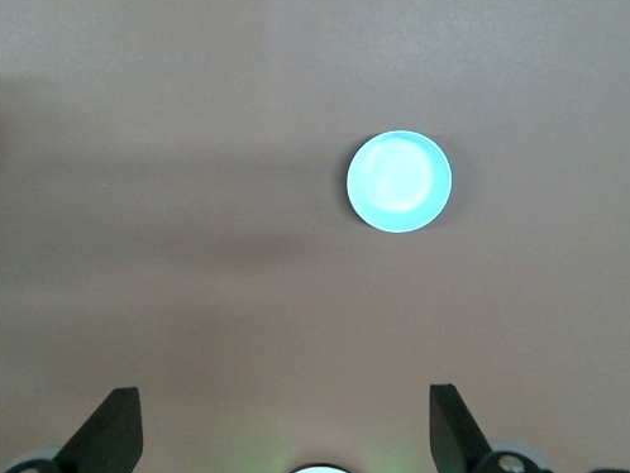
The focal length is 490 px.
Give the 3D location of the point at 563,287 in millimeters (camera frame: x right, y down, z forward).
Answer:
(323, 66, 634)

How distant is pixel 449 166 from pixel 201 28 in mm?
342

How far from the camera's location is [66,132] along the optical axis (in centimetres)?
62.3

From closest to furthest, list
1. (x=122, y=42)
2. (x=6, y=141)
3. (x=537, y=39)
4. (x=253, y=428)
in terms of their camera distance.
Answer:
(x=537, y=39) < (x=122, y=42) < (x=6, y=141) < (x=253, y=428)

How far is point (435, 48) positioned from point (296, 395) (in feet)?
1.647

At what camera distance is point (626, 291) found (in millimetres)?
629

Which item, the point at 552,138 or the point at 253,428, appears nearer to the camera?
the point at 552,138

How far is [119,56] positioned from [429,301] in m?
0.502

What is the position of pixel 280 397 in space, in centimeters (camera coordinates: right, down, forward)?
(-5.0, 23.3, 71.8)

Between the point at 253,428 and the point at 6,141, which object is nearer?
the point at 6,141

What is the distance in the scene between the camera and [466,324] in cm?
66.1

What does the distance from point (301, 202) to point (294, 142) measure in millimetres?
78

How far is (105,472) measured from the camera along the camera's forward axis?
0.127 meters

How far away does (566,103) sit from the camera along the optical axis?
0.565m

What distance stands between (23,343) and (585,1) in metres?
0.866

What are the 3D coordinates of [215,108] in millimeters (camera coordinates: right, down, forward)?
(-122, -159, 599)

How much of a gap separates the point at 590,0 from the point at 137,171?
22.69 inches

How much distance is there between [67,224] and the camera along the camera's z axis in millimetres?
662

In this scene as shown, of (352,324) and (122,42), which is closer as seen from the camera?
(122,42)

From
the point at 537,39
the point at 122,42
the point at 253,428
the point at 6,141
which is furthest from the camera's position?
the point at 253,428

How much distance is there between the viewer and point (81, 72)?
59.8 cm

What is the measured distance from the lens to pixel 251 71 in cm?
58.2

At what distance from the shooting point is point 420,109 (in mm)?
581
